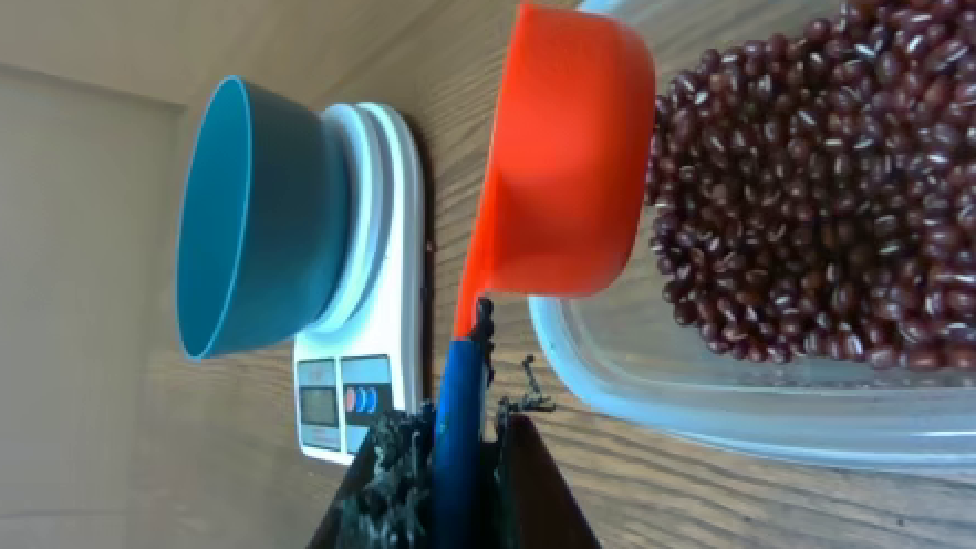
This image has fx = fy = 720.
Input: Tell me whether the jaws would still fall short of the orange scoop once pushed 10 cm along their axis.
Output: no
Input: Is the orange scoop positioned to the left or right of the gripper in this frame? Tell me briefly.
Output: Easy: right.
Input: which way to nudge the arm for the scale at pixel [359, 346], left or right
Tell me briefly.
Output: Left.
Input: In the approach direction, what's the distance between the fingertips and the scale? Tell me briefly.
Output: 26.5 cm or so.
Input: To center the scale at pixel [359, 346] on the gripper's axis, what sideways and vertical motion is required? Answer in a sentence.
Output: The gripper should go 7.0 cm left and 18.3 cm down.
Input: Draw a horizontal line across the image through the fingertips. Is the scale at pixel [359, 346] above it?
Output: Yes.
